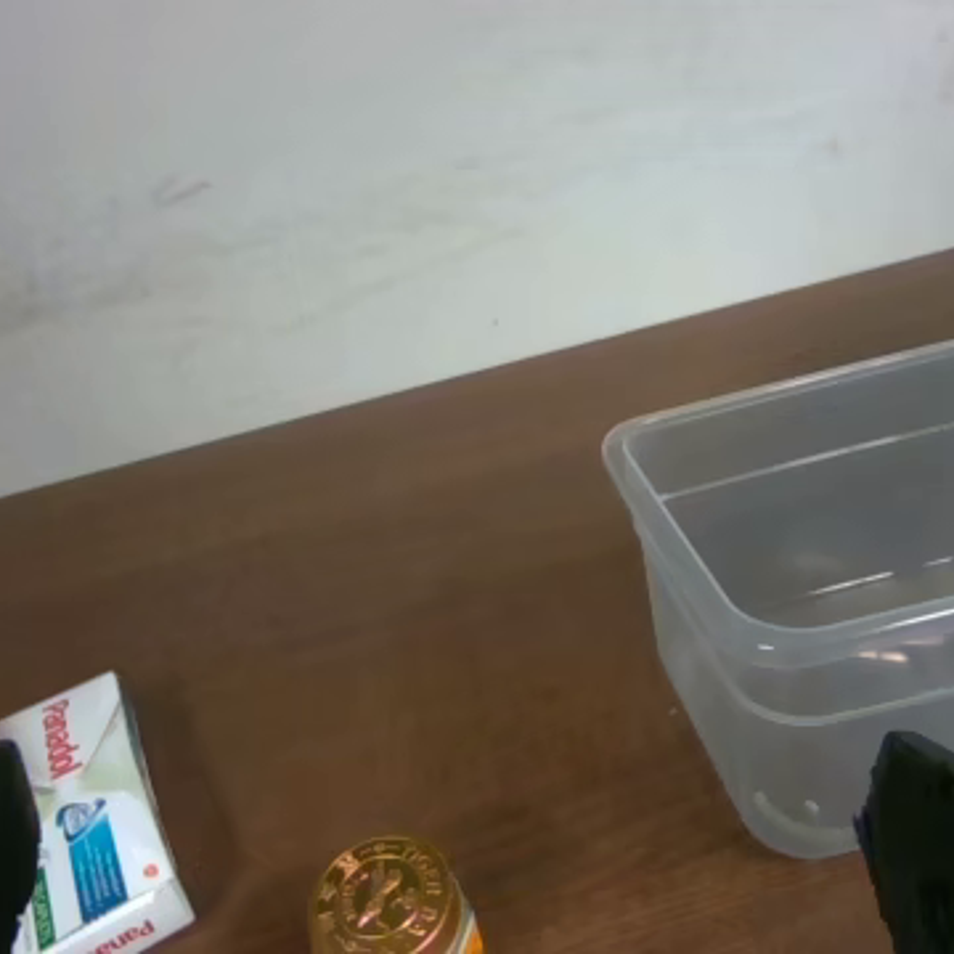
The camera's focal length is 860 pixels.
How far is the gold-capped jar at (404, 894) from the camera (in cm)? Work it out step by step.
Actual size ≈ 3.9 cm
Edge pixels: (314, 894), (462, 894)
Size in pixels = 462 - 314 = 148 px
Distance from the camera = focal length × actual size / size in pixels = 860 × 3.9 / 148 = 22.7 cm
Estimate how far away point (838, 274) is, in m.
0.657
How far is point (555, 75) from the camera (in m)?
0.557
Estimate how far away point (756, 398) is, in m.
0.309
